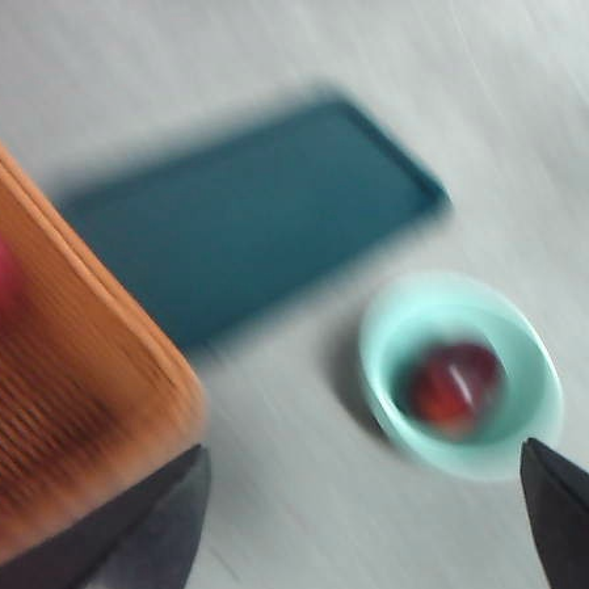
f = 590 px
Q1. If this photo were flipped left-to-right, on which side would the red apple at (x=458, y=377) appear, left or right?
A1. left

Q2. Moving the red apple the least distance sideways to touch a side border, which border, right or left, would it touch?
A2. right

